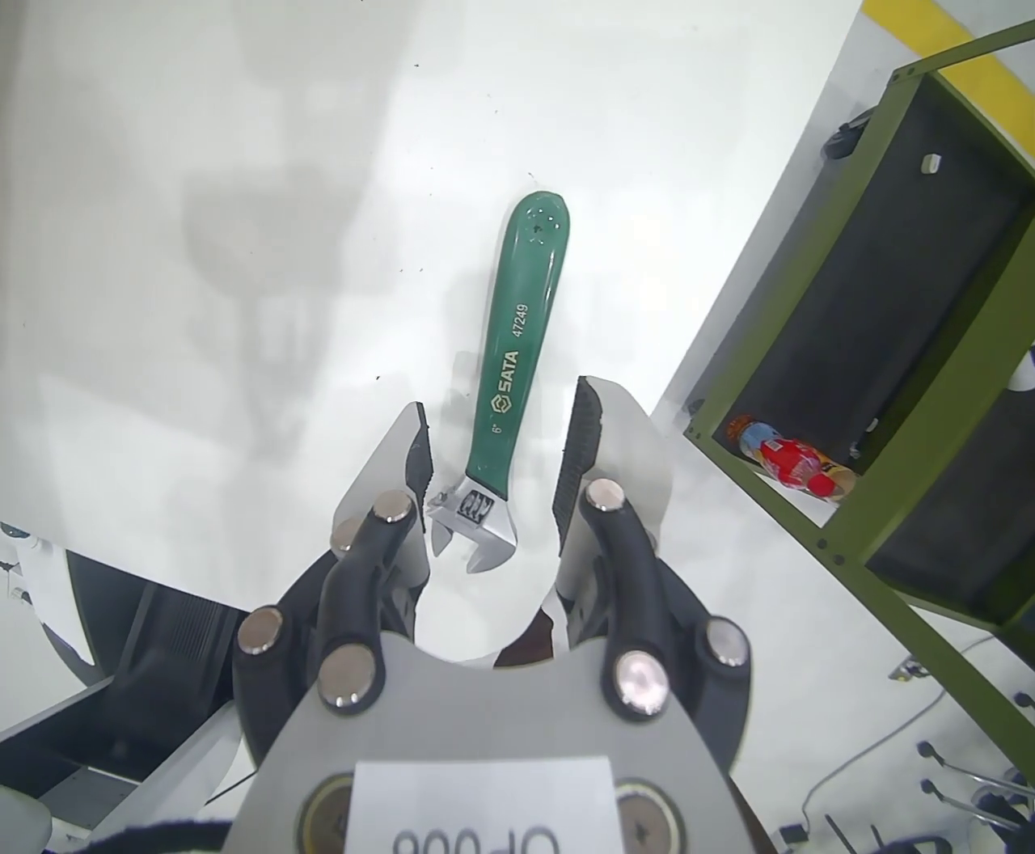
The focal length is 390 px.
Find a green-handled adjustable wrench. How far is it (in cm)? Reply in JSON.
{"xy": [518, 340], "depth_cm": 13.4}
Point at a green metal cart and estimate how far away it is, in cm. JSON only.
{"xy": [889, 323], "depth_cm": 63.4}
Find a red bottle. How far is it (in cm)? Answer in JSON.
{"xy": [790, 464], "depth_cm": 56.6}
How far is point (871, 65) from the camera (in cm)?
56.4
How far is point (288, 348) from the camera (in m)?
0.151
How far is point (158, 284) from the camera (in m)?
0.142
